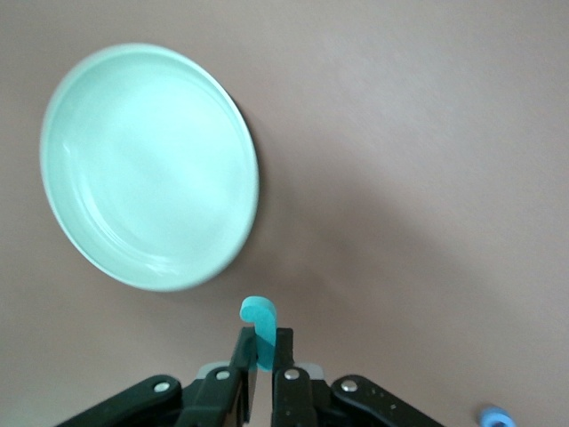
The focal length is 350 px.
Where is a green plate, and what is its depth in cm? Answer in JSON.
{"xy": [148, 160], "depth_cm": 29.9}
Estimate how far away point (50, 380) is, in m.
0.384
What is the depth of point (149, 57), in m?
0.265
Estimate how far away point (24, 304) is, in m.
0.369
